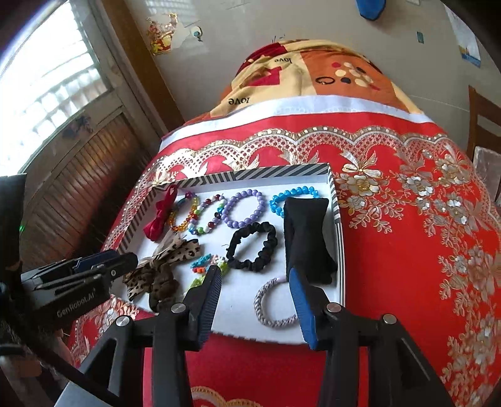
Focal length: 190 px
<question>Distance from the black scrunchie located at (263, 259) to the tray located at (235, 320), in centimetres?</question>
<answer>7.5 cm</answer>
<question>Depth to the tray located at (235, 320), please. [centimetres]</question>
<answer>18.9 cm</answer>
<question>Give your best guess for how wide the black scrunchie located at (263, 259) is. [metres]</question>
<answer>0.053 m</answer>
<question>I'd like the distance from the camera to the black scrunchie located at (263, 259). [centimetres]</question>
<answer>21.5 cm</answer>
